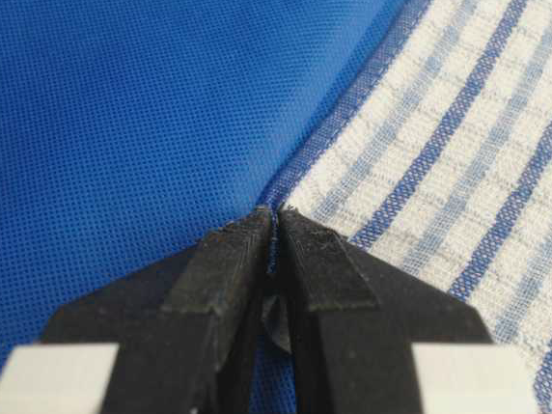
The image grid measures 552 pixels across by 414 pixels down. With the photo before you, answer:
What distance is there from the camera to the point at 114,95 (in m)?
0.166

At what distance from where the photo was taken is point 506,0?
0.657ft

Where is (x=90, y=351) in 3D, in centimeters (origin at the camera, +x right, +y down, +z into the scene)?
(-2.3, 1.8, 7.7)

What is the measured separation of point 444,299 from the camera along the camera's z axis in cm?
9.2

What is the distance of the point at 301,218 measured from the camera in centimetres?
14.8

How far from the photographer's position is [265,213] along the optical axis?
15.2 centimetres

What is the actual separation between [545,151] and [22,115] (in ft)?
0.497

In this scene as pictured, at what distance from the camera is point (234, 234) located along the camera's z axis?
12.8 centimetres

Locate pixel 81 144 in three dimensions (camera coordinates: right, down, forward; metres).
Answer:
(-0.051, -0.017, 0.162)

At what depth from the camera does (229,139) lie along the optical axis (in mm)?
163

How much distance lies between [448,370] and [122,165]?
0.109 m

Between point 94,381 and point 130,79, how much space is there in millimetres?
112

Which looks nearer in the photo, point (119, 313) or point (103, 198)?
point (119, 313)

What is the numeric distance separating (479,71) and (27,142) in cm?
13.6

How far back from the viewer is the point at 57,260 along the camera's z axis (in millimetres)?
153

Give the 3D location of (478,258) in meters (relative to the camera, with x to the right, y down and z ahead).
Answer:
(0.057, 0.014, 0.173)

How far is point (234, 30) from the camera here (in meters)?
0.173

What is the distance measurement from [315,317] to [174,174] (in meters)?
0.084

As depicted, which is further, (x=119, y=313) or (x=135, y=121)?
(x=135, y=121)

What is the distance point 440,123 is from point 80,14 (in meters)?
0.110
